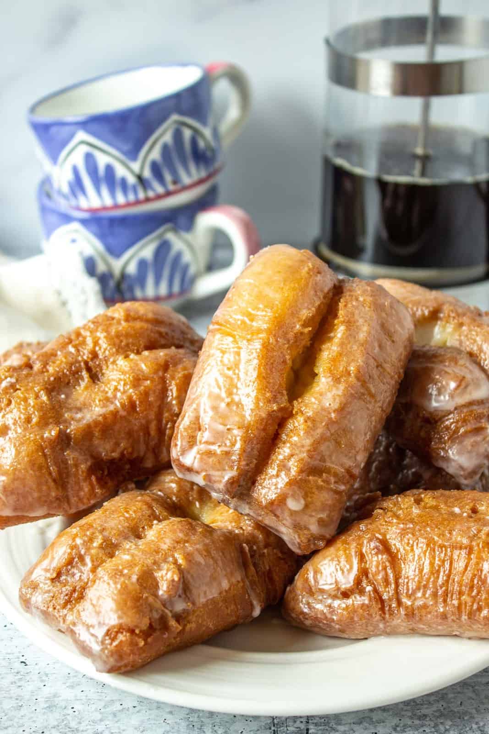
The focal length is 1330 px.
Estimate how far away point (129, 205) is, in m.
0.66
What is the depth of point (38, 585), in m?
0.45
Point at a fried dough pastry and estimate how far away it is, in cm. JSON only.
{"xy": [293, 392], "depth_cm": 45.6}
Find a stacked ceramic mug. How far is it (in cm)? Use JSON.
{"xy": [143, 179], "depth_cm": 65.3}
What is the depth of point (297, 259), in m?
0.47
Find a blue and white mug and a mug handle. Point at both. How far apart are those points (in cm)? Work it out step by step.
Blue and white mug: pixel (150, 247), depth ≈ 66.8 cm
Mug handle: pixel (238, 242), depth ≈ 67.2 cm
Offset across the image ≈ 4.4 cm
Depth offset = 67.2 − 66.8 = 0.4 cm
Straight-line distance = √(offset across the image² + depth offset²) = √(4.4² + 0.4²) = 4.4 cm
